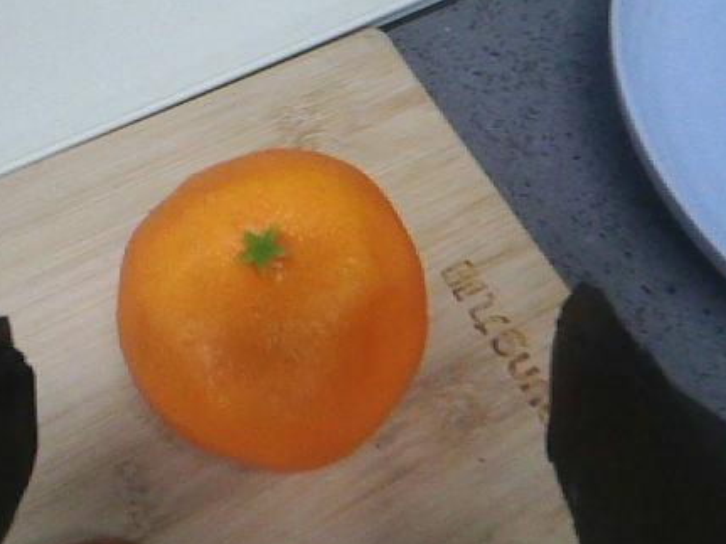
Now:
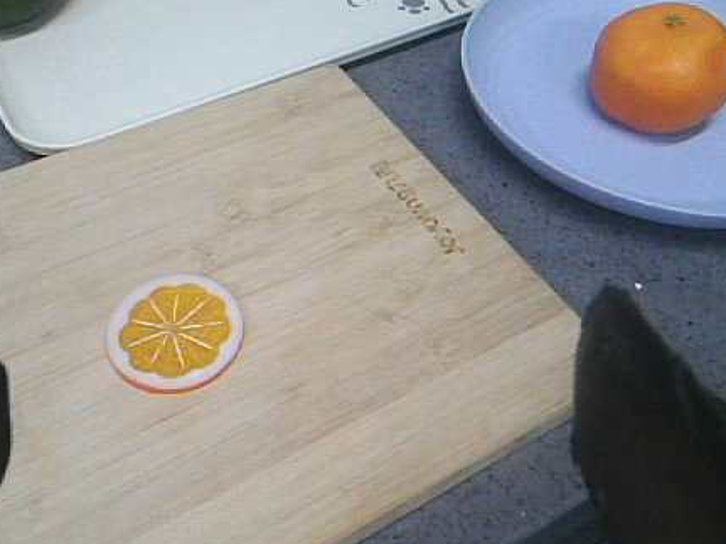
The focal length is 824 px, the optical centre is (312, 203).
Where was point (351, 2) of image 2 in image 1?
out of view
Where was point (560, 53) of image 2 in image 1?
out of view
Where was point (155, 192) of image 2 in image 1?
[48, 330]
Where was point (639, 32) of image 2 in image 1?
out of view
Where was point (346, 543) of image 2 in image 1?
out of view
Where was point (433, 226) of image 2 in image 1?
hidden
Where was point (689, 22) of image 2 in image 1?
out of view
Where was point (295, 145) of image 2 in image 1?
hidden
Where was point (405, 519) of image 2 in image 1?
out of view
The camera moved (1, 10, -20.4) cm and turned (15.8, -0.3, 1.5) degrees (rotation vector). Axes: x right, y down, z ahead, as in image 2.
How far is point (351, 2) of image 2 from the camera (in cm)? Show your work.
Same point in image 1: out of view, so can't triangulate
Depth: about 54.6 cm
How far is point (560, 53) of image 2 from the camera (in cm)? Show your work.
Same point in image 1: out of view, so can't triangulate
Depth: about 50.4 cm
